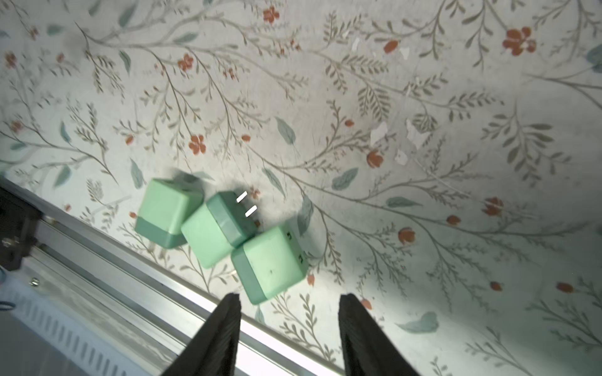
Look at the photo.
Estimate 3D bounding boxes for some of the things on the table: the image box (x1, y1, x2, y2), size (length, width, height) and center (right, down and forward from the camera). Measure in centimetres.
- green cube: [182, 191, 257, 268], [4.8, 3.9, 2.7], [-6.3, 3.0, 17.0] cm

